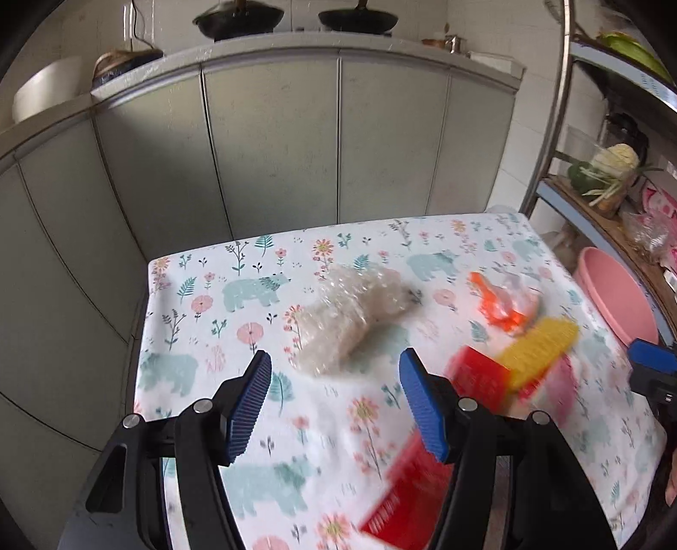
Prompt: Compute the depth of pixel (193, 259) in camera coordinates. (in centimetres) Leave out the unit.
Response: 25.0

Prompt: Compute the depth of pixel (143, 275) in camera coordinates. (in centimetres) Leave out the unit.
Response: 80.3

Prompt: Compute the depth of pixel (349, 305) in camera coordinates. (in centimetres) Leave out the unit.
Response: 18.3

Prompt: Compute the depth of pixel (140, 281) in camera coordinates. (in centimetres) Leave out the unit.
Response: 77.3

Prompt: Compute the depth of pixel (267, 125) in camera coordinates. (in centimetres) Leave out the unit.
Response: 67.7

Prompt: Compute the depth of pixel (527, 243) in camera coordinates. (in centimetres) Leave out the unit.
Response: 30.5

